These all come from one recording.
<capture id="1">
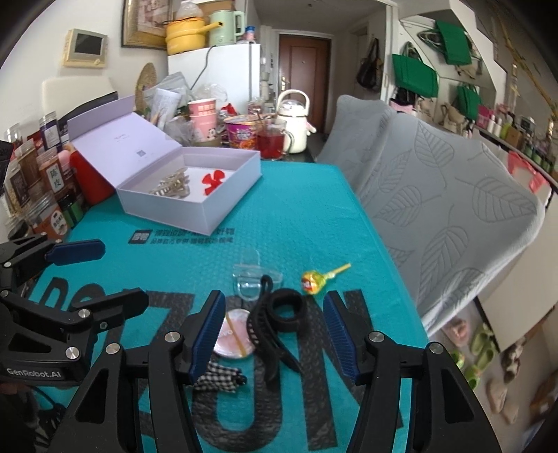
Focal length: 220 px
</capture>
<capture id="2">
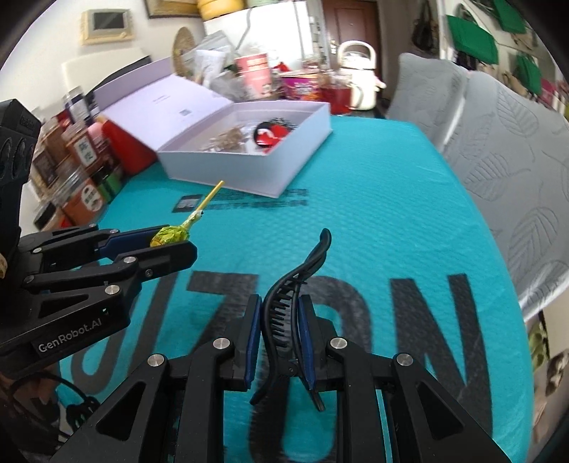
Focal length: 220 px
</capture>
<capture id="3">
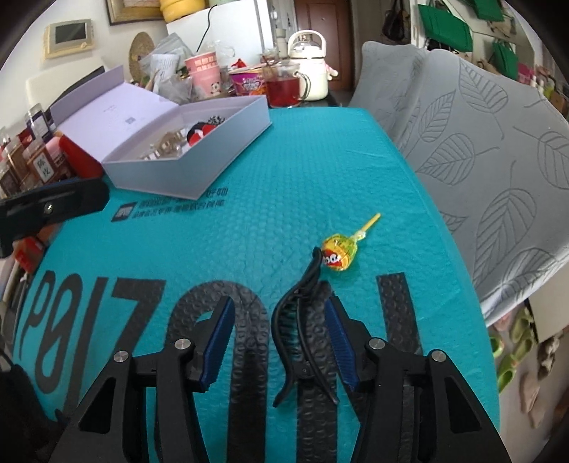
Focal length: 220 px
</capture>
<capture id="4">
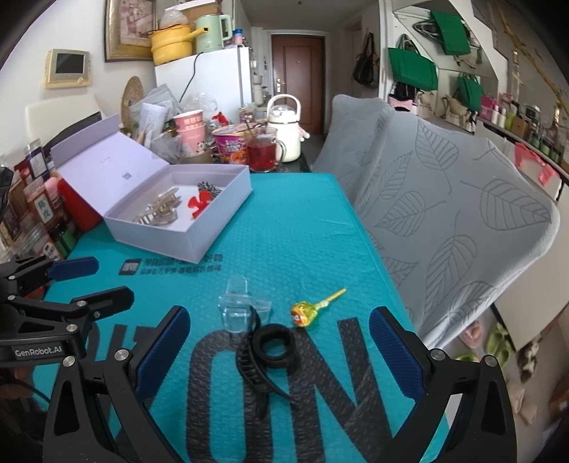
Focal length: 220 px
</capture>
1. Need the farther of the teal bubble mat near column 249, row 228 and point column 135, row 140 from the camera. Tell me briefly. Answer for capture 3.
point column 135, row 140
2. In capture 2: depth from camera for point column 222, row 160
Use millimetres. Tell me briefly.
Estimated at 251 mm.
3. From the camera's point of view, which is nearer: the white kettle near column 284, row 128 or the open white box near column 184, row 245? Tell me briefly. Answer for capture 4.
The open white box.
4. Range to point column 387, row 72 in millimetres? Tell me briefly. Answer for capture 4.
The depth is 1235 mm.
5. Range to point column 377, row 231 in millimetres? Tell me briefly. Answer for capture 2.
202 mm.
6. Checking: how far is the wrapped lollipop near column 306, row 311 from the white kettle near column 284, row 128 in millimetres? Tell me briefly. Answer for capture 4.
Somewhere around 482 mm.
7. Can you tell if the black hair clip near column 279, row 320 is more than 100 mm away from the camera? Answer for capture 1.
Yes
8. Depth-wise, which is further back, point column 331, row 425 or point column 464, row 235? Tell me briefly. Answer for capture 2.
Point column 464, row 235 is deeper.
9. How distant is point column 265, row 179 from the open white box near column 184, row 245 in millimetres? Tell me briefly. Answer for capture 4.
They're about 264 mm apart.
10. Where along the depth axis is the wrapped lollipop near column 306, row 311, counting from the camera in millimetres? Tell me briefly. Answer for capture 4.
Approximately 217 mm.
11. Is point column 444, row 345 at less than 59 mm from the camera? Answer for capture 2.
No
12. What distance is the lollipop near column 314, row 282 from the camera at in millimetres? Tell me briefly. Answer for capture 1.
It's 227 mm away.
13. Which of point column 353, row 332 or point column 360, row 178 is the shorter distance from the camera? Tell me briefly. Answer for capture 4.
Point column 353, row 332 is in front.
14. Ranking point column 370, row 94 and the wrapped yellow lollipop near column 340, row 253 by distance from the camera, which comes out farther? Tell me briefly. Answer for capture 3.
Point column 370, row 94.
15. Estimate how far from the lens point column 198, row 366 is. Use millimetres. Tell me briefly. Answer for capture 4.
I'd estimate 191 mm.
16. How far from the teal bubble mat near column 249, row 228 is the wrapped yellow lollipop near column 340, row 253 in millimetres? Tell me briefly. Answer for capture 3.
Best guess: 90 mm.
